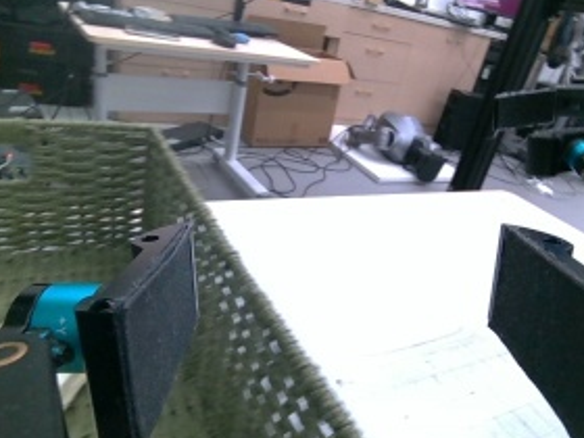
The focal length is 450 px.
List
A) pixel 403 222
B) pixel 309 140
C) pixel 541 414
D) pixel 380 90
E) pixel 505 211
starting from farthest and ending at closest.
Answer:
1. pixel 380 90
2. pixel 309 140
3. pixel 505 211
4. pixel 403 222
5. pixel 541 414

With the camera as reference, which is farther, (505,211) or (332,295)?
(505,211)

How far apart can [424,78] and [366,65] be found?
1.668ft

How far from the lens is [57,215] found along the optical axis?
373 millimetres

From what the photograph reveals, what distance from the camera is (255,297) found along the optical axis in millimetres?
206

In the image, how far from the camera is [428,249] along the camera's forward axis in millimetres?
540

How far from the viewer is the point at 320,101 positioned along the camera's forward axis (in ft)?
8.642

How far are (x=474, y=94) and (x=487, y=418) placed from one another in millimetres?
3160

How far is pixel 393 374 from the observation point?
34.6 centimetres

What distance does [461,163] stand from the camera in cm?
156.3

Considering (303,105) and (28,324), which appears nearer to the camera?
(28,324)

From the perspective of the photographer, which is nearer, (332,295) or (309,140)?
(332,295)

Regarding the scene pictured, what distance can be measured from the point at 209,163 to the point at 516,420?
205.6 cm

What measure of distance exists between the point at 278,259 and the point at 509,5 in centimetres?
377.0

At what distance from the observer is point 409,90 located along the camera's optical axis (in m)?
3.279

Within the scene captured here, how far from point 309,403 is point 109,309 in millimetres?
120

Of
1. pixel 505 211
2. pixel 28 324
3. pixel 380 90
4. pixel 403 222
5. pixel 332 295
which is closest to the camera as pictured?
pixel 28 324

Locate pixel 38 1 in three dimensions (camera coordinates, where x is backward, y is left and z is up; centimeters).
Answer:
(-243.7, 133.9, 115.3)

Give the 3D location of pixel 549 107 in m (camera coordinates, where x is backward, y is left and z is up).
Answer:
(-0.307, -0.176, 0.076)

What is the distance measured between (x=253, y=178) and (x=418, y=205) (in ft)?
4.751

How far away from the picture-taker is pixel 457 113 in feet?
10.050

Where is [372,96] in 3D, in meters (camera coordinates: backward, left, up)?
(-3.190, -0.566, 0.855)

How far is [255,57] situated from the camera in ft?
5.250
